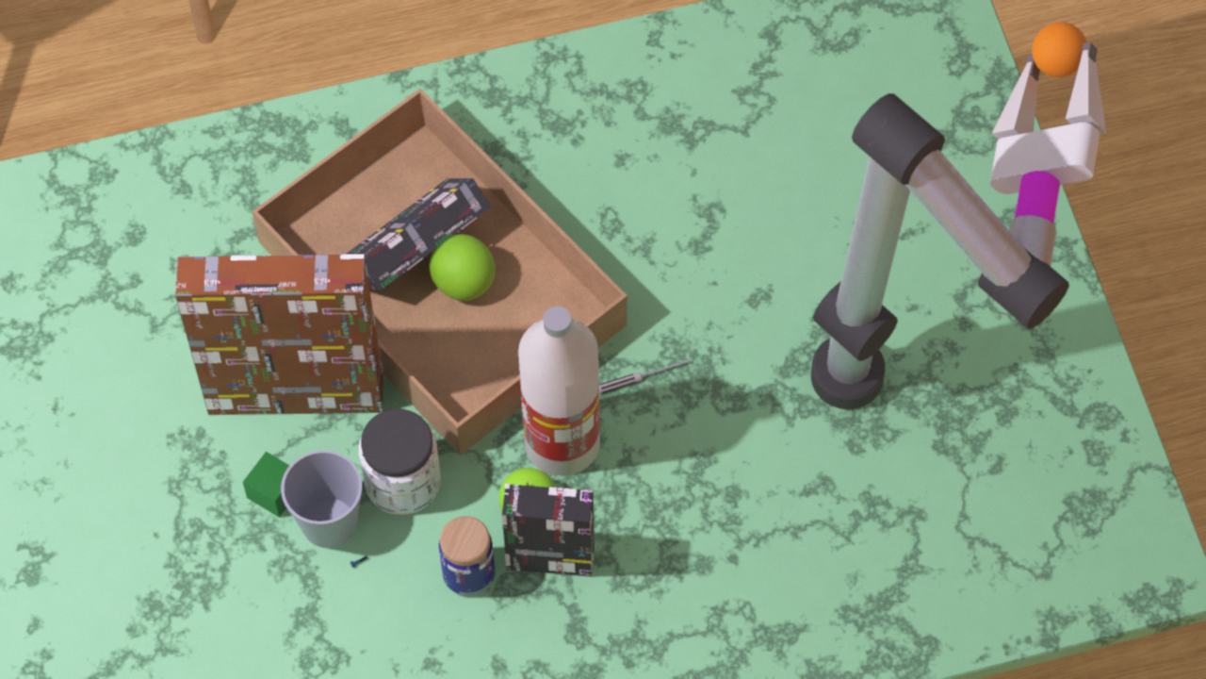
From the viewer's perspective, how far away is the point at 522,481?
11.495ft

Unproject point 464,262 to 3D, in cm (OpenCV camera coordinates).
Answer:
(-16.4, -9.0, 361.4)

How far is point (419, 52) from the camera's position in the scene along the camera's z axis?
456.8cm

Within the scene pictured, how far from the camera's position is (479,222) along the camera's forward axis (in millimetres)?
3727

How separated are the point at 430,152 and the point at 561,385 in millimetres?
520

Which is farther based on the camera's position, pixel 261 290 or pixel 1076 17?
pixel 1076 17

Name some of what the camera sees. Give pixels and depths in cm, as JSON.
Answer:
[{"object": "box", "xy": [548, 529], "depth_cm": 340.6}]

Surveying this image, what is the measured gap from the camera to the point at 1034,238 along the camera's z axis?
325.6 centimetres

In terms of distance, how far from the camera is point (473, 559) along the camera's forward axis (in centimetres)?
341.9

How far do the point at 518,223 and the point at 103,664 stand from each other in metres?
0.733

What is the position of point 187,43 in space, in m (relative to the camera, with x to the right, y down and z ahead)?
(-0.619, -0.440, 4.578)

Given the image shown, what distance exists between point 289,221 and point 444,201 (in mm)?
216

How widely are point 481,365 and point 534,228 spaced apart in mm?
186

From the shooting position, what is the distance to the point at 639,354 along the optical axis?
11.964 ft

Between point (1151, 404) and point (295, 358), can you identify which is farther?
point (1151, 404)

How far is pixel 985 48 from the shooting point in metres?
3.839

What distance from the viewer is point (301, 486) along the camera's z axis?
3513mm

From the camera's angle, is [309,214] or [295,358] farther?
[309,214]
